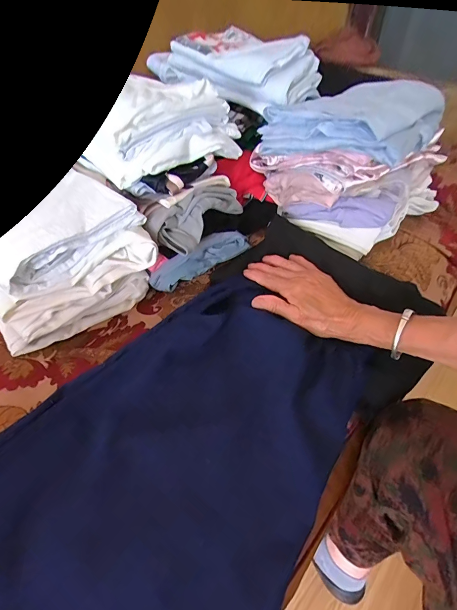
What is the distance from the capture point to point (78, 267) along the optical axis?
1.371 ft

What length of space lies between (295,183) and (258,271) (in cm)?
19.3

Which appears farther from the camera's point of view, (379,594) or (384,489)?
(379,594)

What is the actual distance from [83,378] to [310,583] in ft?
1.788

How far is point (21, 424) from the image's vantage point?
32.9 cm

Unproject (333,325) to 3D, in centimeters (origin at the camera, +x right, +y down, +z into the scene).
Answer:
(12.0, 2.3, 39.5)

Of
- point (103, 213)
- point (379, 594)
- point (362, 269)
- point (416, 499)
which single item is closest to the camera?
point (416, 499)

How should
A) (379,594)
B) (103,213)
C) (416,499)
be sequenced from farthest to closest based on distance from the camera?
(379,594) → (103,213) → (416,499)

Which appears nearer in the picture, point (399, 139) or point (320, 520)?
point (320, 520)

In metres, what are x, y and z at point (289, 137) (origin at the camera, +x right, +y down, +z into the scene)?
(0.092, -0.251, 0.523)

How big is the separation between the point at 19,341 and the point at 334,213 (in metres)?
0.458

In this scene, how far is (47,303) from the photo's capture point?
40.1 centimetres

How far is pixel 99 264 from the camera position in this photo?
1.396ft

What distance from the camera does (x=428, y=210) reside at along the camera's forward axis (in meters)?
0.626

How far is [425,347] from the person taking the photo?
1.140 feet

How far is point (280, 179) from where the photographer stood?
580 mm

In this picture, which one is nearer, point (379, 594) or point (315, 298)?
point (315, 298)

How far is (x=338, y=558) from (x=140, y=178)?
0.622 meters

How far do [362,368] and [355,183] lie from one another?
0.276 metres

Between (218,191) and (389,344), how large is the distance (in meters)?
0.320

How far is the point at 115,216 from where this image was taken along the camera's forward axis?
1.352ft

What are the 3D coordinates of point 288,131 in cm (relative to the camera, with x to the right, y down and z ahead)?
(9.2, -26.4, 53.1)

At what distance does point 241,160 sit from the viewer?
56.6cm
